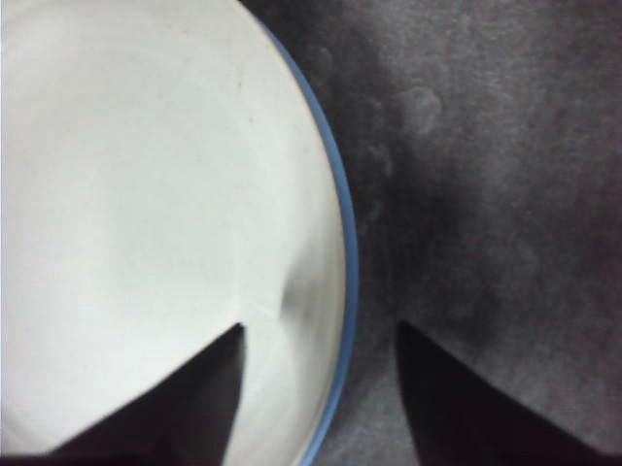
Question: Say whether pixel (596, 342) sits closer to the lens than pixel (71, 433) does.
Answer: Yes

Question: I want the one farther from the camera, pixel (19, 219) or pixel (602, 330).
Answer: pixel (19, 219)

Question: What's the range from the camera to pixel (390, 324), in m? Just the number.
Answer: 0.135

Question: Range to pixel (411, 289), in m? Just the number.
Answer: 0.133

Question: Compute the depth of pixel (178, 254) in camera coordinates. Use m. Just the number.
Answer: 0.147

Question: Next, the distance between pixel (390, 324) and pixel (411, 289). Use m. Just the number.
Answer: 0.013

